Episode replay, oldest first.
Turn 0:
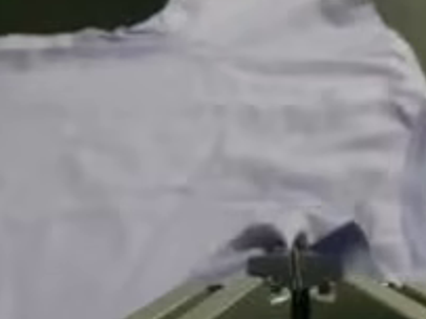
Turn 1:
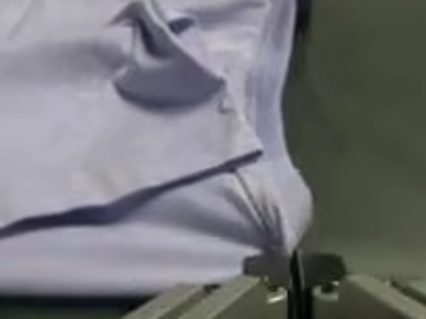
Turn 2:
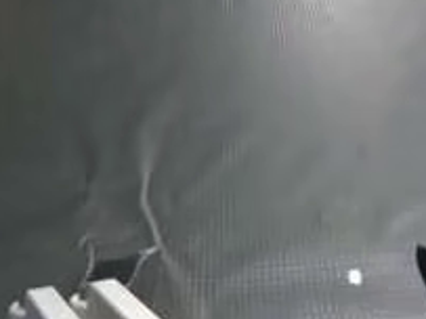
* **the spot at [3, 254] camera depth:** 30.3 cm
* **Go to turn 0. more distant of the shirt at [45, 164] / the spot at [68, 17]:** the spot at [68, 17]
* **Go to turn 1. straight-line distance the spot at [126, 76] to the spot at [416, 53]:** 12.7 cm
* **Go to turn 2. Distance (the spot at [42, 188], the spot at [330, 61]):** 16.5 cm
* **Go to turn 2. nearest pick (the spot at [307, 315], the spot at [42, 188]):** the spot at [307, 315]
